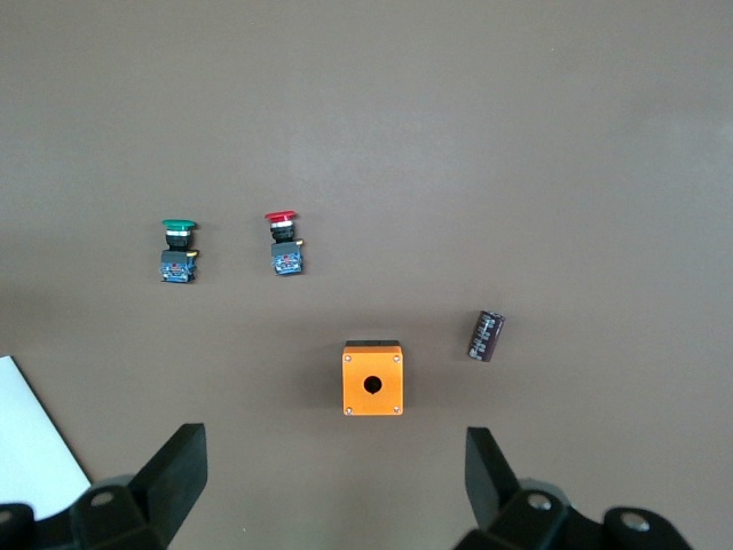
real distance the small dark cylinder located at <485, 336> to the spot at pixel <460, 432> (m) = 0.145
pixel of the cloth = Can't see any cloth.
